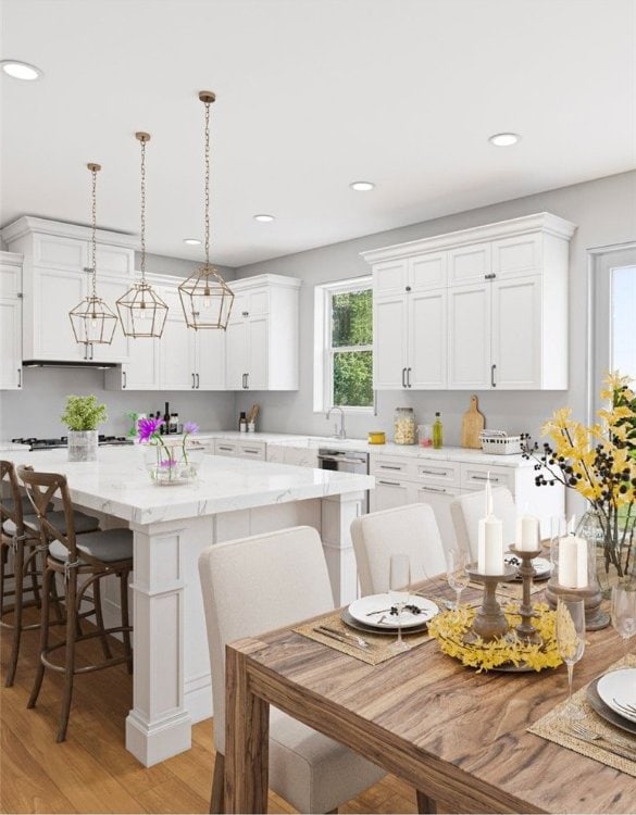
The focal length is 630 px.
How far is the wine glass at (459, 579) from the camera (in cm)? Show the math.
Edges: (456, 549), (456, 609)
True span ≈ 14.8 cm
Apparent span = 609 - 549 = 60 px
Depth = focal length · true span / apparent span = 630 · 14.8 / 60 = 155.4 cm
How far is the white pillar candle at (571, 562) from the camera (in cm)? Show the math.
Edges: (572, 534), (572, 589)
True span ≈ 12.9 cm
Apparent span = 589 - 534 = 55 px
Depth = focal length · true span / apparent span = 630 · 12.9 / 55 = 147.8 cm
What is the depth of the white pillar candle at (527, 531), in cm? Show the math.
Edges: (528, 515), (527, 552)
True span ≈ 8.7 cm
Apparent span = √((528 - 527)² + (552 - 515)²) = 37 px
Depth = focal length · true span / apparent span = 630 · 8.7 / 37 = 148.1 cm
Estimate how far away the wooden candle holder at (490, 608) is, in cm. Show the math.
Edges: (475, 568), (471, 642)
True span ≈ 16.2 cm
Apparent span = √((475 - 471)² + (642 - 568)²) = 74 px
Depth = focal length · true span / apparent span = 630 · 16.2 / 74 = 137.9 cm
